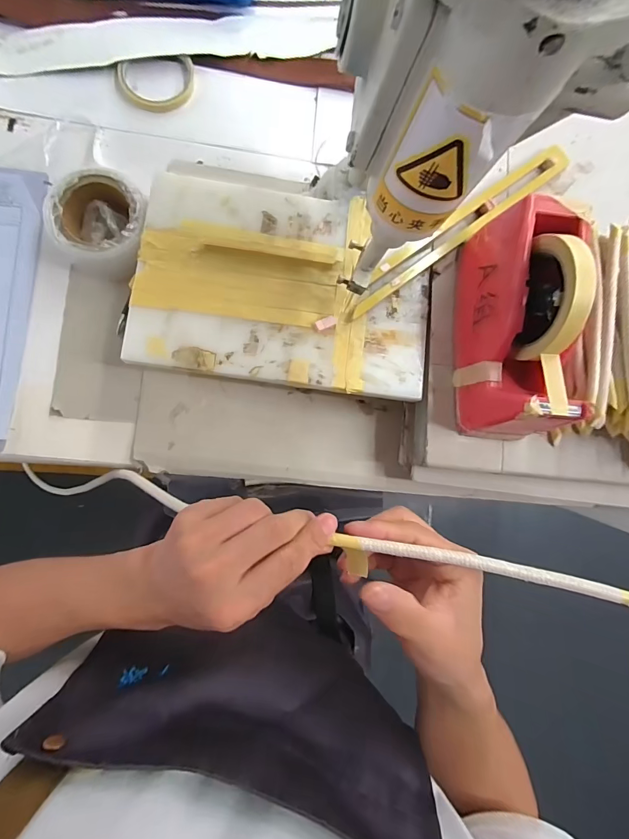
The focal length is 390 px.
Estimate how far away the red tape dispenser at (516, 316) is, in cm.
34.8
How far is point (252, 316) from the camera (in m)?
0.39
